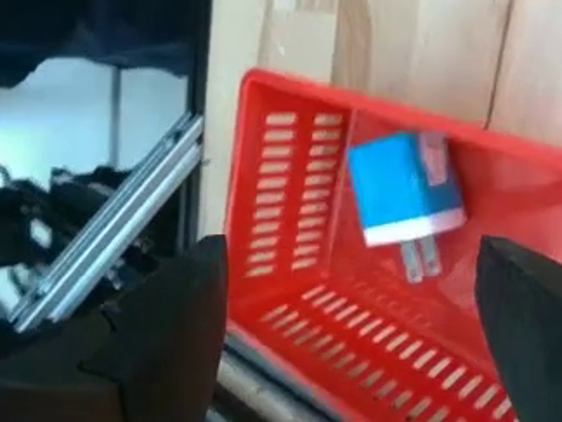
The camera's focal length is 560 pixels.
Input: distance from the red basket seen at 297,157 to the blue plug seen at 399,190 (inches)? Leave out the unit.
Output: 2.4
Input: distance from the surface at 408,85 to the surface at 219,263 (inches)? Leave out the unit.
Output: 6.2
Input: distance from the surface at 73,257 to the surface at 316,336 (inches)? Leave out the unit.
Output: 5.9
Input: distance from the surface at 469,256 to the surface at 379,212 (inches)? Leave out the unit.
Output: 1.8
Input: distance from camera to the red basket seen at 297,157 (inches)? Leave out the unit.
Output: 9.7
